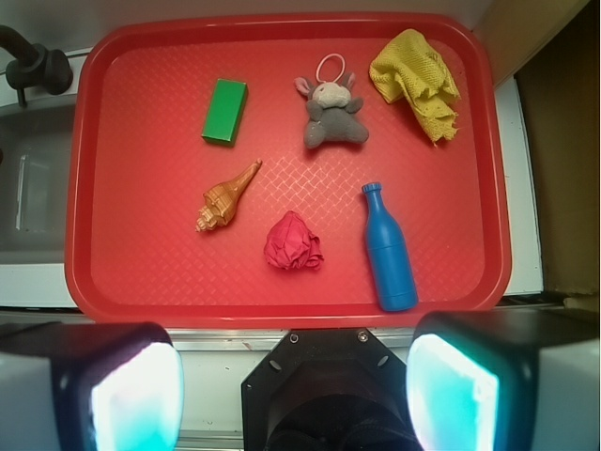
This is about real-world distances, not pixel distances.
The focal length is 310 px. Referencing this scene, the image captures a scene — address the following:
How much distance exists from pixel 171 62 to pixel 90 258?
223 millimetres

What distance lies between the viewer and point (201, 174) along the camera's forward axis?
1.014ft

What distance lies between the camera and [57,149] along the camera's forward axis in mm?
330

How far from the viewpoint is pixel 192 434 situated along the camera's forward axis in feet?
0.951

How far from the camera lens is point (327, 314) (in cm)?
27.7

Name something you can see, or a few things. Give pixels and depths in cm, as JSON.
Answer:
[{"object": "blue bottle", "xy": [388, 251], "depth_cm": 26.5}, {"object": "yellow cloth", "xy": [417, 80], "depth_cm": 27.1}, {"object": "seashell", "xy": [226, 197], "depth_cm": 28.7}, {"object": "grey plush mouse", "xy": [333, 112], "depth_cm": 27.2}, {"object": "red paper ball", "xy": [294, 241], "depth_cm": 27.3}, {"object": "red tray", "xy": [282, 305], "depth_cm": 29.1}]

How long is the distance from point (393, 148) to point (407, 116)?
3.6 centimetres

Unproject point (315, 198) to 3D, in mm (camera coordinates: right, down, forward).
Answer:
(28, -30, 299)

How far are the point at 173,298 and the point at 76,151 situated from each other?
180 millimetres

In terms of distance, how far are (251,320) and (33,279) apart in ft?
0.823

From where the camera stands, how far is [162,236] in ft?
1.001

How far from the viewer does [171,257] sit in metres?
0.302

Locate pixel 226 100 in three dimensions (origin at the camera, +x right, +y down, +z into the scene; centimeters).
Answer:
(-5.8, -12.8, 30.3)

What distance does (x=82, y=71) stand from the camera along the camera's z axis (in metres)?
0.314

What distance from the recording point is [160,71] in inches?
12.70
